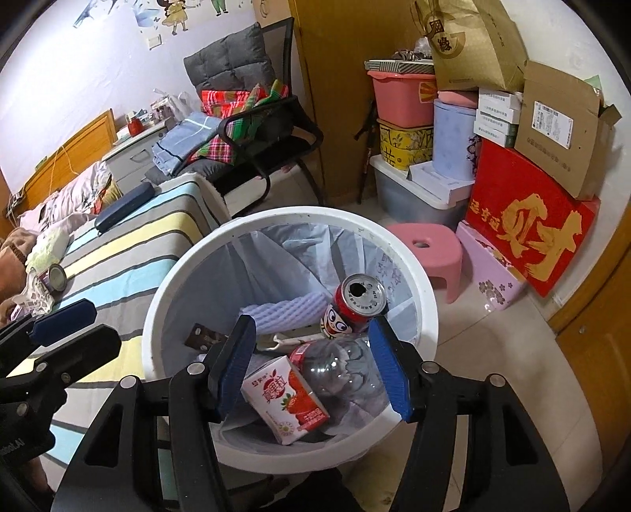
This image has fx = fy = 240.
Which has more distance from the camera: the bin at x=158, y=315 or the brown wrapper at x=205, y=338?
The brown wrapper is more distant.

Depth estimate for the pink milk carton at x=286, y=398, please.
The depth is 0.174 m.

Okay, the point at x=223, y=177 versus the red can at x=355, y=303: which one's closer to the camera?
I'd say the red can at x=355, y=303.

Tell which is farther away: the striped bed at x=130, y=244 or the point at x=454, y=269.
the point at x=454, y=269

For the point at x=381, y=116 and the point at x=499, y=138, how much farther from the camera is the first?
0.332 m, approximately.

Which is the more distant of the point at x=414, y=288 and the point at x=314, y=177?
The point at x=314, y=177 sits farther back.

the depth at the point at x=460, y=349?
I'd say 0.569 m.

Estimate the true distance between the pink milk carton at x=286, y=398 and the striped bed at x=130, y=244.
0.295 m

